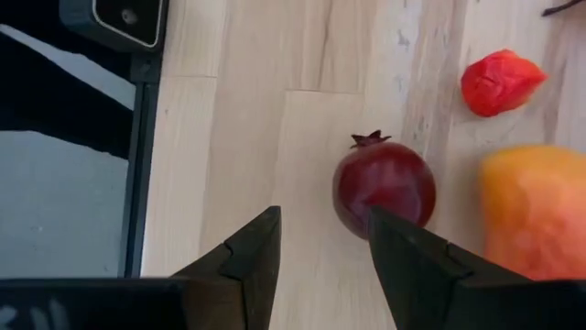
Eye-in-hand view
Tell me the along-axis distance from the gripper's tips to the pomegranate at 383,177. roughly 2.2 centimeters
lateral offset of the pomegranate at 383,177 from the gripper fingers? right: 2.7 centimeters
